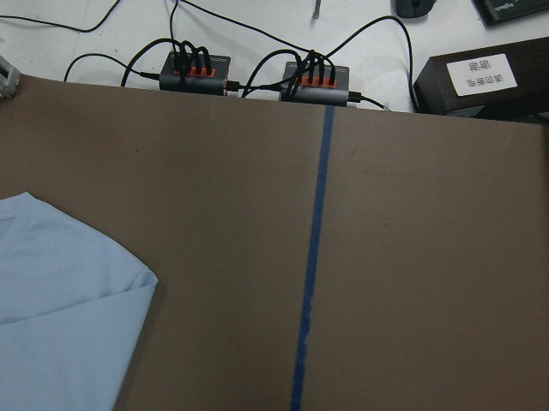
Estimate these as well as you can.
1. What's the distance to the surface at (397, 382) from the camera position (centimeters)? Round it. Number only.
39
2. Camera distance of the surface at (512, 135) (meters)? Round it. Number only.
0.46
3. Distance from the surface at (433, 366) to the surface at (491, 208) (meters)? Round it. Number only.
0.18
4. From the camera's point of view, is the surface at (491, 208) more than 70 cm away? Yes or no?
no
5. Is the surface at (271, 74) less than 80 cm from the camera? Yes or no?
yes
